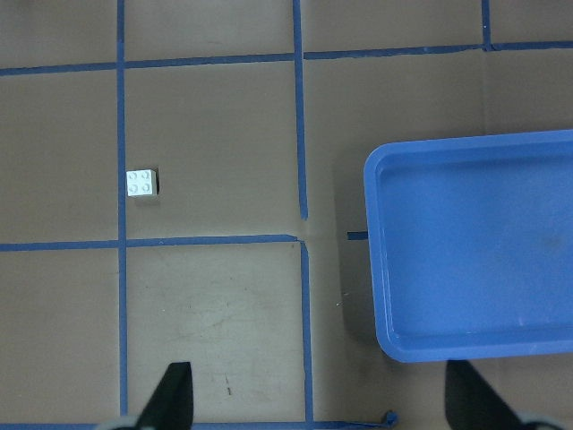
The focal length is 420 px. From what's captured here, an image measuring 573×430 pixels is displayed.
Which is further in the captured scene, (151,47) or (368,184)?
(151,47)

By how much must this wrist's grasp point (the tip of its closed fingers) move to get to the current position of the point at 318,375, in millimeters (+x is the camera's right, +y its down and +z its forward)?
(25, 146, 371)

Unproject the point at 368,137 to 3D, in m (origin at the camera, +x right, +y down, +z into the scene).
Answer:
(0.104, -0.103, 0.542)

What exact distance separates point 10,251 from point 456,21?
66.7cm

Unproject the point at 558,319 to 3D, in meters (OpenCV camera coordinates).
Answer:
(0.338, 0.129, 0.520)

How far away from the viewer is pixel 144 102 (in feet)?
1.832

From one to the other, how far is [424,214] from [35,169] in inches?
20.53

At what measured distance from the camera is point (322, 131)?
54.5cm

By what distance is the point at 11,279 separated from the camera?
55.4 cm

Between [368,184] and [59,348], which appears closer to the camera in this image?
[368,184]

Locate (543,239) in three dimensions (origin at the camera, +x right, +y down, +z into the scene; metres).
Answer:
(0.322, 0.029, 0.524)

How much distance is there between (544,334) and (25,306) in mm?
667

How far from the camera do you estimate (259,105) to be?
55.1 cm

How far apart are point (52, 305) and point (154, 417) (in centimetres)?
52.4

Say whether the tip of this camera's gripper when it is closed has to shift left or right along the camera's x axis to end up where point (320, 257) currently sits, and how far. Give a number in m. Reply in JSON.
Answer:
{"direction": "right", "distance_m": 0.028}

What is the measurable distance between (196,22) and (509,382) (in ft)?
2.031

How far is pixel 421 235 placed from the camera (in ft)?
1.747

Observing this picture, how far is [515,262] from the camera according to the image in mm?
525

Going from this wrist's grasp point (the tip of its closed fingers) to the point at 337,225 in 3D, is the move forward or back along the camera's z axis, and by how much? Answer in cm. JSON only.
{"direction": "forward", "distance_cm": 37.8}

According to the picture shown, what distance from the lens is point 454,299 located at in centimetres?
52.7

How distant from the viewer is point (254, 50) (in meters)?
0.555

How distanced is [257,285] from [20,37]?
0.472 metres

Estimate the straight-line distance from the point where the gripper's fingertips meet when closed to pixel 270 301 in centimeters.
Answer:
38.3

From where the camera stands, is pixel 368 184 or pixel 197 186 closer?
pixel 368 184

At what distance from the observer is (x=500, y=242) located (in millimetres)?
527
